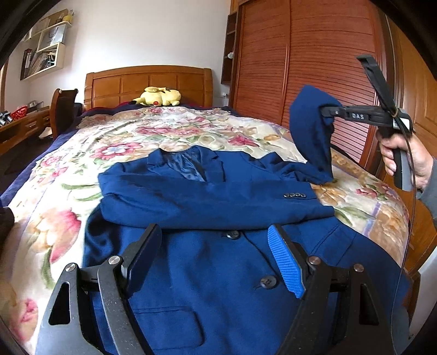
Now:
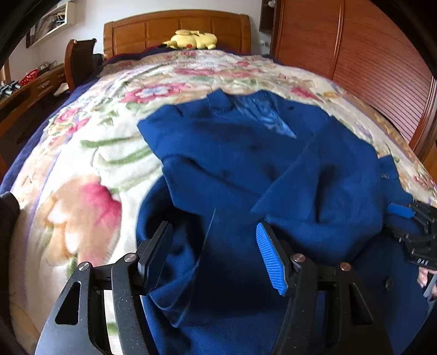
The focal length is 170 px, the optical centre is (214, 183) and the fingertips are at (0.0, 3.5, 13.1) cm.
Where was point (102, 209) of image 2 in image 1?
[70, 224]
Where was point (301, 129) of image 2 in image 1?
[215, 173]
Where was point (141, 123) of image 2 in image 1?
[99, 175]
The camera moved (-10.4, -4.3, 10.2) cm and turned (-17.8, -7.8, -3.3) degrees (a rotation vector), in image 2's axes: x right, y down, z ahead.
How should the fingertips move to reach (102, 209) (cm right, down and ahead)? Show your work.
Same point in image 1: (70, 224)
Lens distortion: too large to triangulate
Depth by eye: about 15.4 cm
Right of the camera: about -12.2 cm
Down from the camera: about 2.8 cm
Offset = (right, down, depth) - fingertips = (-12.2, 2.8, 15.4) - (0.0, 3.5, 13.1) = (-12.2, -0.7, 2.3) cm
Would the fingertips close on that exact spot? no
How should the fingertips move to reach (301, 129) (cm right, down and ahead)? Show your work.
Same point in image 1: (215, 173)
Lens distortion: too large to triangulate
Depth by eye: about 27.7 cm
Right of the camera: about 16.6 cm
Down from the camera: about -10.3 cm
Offset = (right, down, depth) - fingertips = (16.6, -10.3, 27.7) - (0.0, 3.5, 13.1) = (16.6, -13.8, 14.6) cm
Would the fingertips close on that exact spot? no
